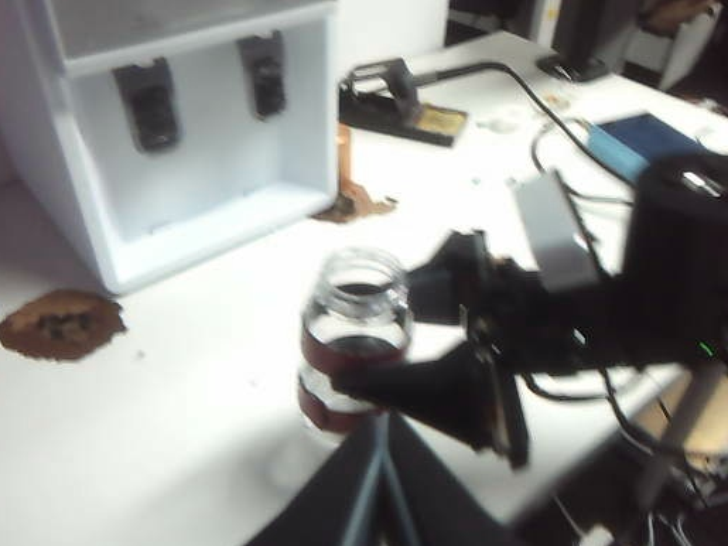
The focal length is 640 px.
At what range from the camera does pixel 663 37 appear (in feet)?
7.72

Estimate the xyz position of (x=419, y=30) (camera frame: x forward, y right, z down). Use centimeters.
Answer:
(99.5, 8.6, -37.6)

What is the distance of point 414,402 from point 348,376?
40 mm

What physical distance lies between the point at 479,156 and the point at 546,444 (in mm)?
415

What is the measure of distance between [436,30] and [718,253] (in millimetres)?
825

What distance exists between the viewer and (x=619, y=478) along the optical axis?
1266 mm

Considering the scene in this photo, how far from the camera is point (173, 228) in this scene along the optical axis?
2.097ft

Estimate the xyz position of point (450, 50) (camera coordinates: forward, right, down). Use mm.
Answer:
(1049, 142, -365)

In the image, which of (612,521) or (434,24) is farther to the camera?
(612,521)

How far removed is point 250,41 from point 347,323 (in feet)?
1.01

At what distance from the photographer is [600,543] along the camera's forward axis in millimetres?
1136

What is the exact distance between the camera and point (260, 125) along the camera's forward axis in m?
0.63

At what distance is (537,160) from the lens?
0.78 meters

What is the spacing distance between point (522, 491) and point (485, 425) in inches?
6.75

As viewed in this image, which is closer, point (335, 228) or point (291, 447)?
point (291, 447)

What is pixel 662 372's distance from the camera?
0.53 m

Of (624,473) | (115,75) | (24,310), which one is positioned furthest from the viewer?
(624,473)

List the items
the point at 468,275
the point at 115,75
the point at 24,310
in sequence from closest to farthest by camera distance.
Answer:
the point at 468,275
the point at 115,75
the point at 24,310

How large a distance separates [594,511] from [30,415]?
3.457ft

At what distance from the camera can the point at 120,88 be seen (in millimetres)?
494

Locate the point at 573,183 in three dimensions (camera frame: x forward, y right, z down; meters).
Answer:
(0.741, 0.244, -0.105)

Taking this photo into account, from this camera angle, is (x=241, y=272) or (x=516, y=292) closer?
(x=516, y=292)

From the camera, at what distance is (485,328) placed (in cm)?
33.3
